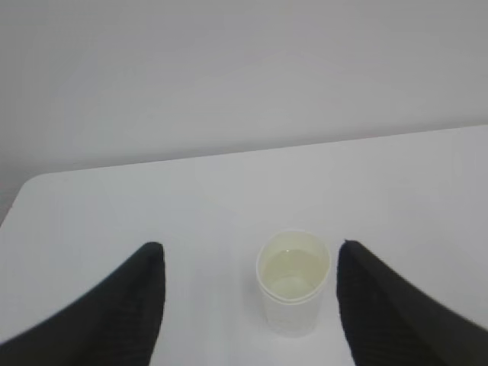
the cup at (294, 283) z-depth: 392 mm
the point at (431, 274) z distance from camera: 417 mm
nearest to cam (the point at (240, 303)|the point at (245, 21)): the point at (240, 303)
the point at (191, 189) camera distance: 554 mm
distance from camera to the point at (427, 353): 67 mm
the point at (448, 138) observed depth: 612 mm
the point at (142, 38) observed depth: 500 mm
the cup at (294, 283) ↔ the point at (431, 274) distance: 157 mm
